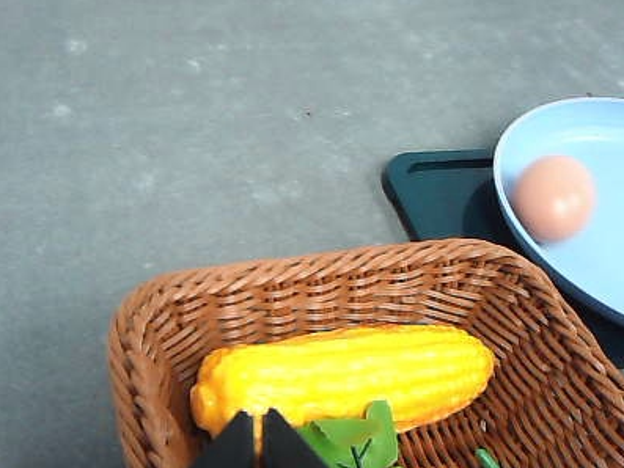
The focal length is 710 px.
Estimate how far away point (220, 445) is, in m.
0.111
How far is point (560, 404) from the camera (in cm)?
30.4
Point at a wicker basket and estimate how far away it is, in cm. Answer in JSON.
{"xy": [558, 413], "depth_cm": 30.3}
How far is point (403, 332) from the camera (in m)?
0.304
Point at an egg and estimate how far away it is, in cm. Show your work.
Location: (555, 189)
Edge pixels: (530, 163), (579, 229)
Apparent size = √((579 − 530)² + (229 − 163)²) = 82 px
Real size ≈ 4.9 cm
Depth = focal length × real size / apparent size = 710 × 4.9 / 82 = 42.4 cm
